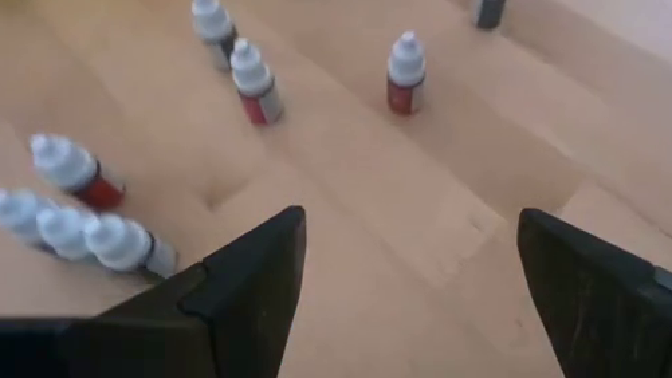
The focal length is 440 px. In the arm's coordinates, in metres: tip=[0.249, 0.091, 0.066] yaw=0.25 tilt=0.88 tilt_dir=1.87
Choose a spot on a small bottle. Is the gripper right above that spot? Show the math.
Small bottle: at (67, 165)
Going straight down, the gripper lands at: (415, 292)
Gap right in the picture ≈ -0.138 m
Gap up in the picture ≈ 0.041 m
Picture right, in the arm's axes = (cos(yaw), sin(yaw)) = (cos(0.25), sin(0.25)) = (0.969, 0.247)
Picture up, in the arm's axes = (-sin(yaw), cos(yaw)) = (-0.247, 0.969)
Move = gap right × picture right + gap up × picture up = -0.138 × (0.969, 0.247) + 0.041 × (-0.247, 0.969) = (-0.144, 0.006) m
Goal = tip + move = (0.249, 0.091) + (-0.144, 0.006) = (0.105, 0.097) m
Distance to move = √((-0.144)² + 0.006²) = 0.144 m
Lined up (within 0.02 m)? 0.144 ≥ 0.02, so no
